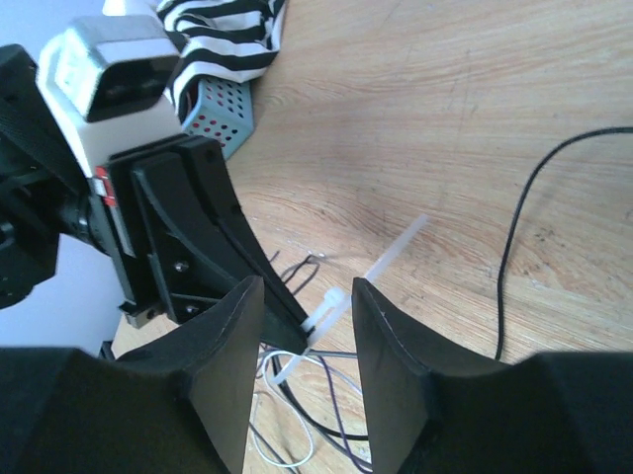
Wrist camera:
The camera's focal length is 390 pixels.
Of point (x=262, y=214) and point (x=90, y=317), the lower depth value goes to point (x=262, y=214).
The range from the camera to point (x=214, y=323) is 95 millimeters.
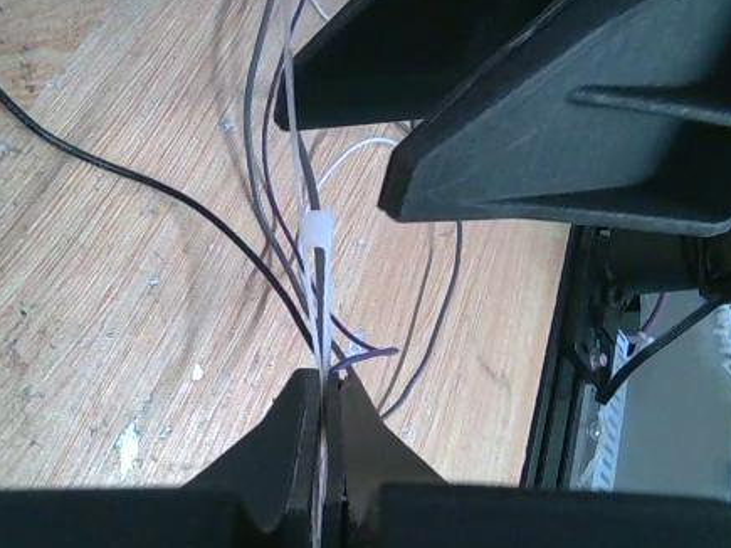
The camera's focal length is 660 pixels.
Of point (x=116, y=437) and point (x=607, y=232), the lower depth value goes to point (x=116, y=437).
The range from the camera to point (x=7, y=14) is 187 millimeters.
